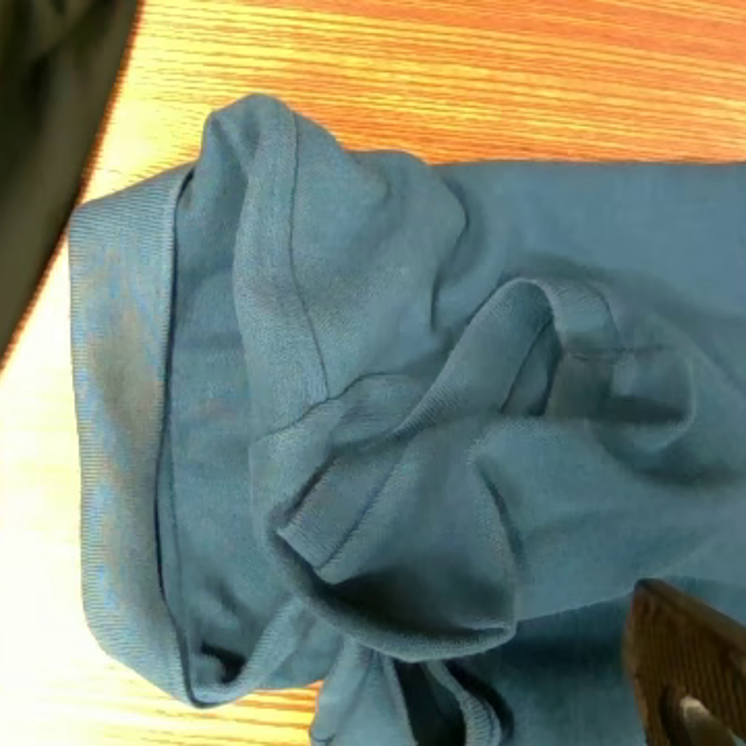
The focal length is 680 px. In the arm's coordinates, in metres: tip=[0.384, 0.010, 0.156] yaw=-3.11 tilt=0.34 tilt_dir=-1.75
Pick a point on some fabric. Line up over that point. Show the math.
Fabric: pixel (479, 390)
Where the gripper would land: (272, 424)
Gap right in the image: about 0.072 m
Gap up in the image: about 0.010 m
Image right, in the arm's axes = (cos(yaw), sin(yaw)) = (cos(-3.11), sin(-3.11)) = (-1.000, -0.032)
Image up, in the arm's axes = (-sin(yaw), cos(yaw)) = (0.032, -1.000)
Move = gap right * image right + gap up * image up = 0.072 * (-1.000, -0.032) + 0.010 * (0.032, -1.000) = (-0.072, -0.012) m
Goal = tip + move = (0.384, 0.010) + (-0.072, -0.012) = (0.312, -0.002) m
Length of the move = sqrt((-0.072)^2 + (-0.012)^2) = 0.073 m
Lined up to begin with (within 0.02 m)? 0.073 >= 0.02, so no
